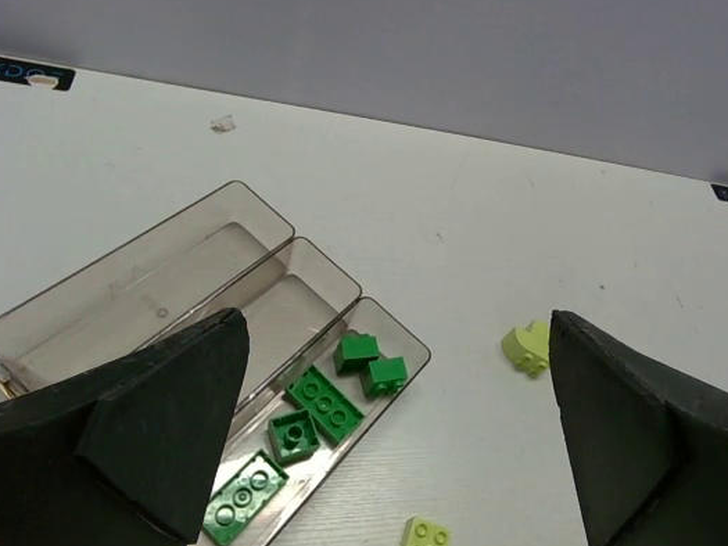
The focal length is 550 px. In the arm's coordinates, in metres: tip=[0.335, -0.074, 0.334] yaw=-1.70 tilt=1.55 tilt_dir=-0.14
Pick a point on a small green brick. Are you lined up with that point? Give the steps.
Small green brick: at (294, 442)
Spot straight below the gripper: (261, 542)
Gap right in the image: about 0.011 m
Gap up in the image: about 0.066 m
Image right, in the arm's axes = (cos(yaw), sin(yaw)) = (cos(-1.70), sin(-1.70)) = (-0.129, -0.992)
Image up, in the arm's axes = (-sin(yaw), cos(yaw)) = (0.992, -0.129)
Move = gap right * image right + gap up * image up = 0.011 * (-0.129, -0.992) + 0.066 * (0.992, -0.129) = (0.064, -0.019) m
Goal = tip + move = (0.335, -0.074) + (0.064, -0.019) = (0.399, -0.093) m
Distance to move = sqrt(0.064^2 + (-0.019)^2) = 0.067 m
Lined up (within 0.02 m)? 0.067 >= 0.02, so no
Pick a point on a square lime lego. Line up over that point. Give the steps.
Square lime lego: at (427, 539)
Spot straight below the gripper: (261, 542)
Gap right in the image: about 0.121 m
Gap up in the image: about 0.007 m
Image right, in the arm's axes = (cos(yaw), sin(yaw)) = (cos(-1.70), sin(-1.70)) = (-0.129, -0.992)
Image up, in the arm's axes = (-sin(yaw), cos(yaw)) = (0.992, -0.129)
Move = gap right * image right + gap up * image up = 0.121 * (-0.129, -0.992) + 0.007 * (0.992, -0.129) = (-0.009, -0.121) m
Goal = tip + move = (0.335, -0.074) + (-0.009, -0.121) = (0.326, -0.195) m
Distance to move = sqrt((-0.009)^2 + (-0.121)^2) = 0.121 m
Already lined up (within 0.02 m)? 0.121 >= 0.02, so no
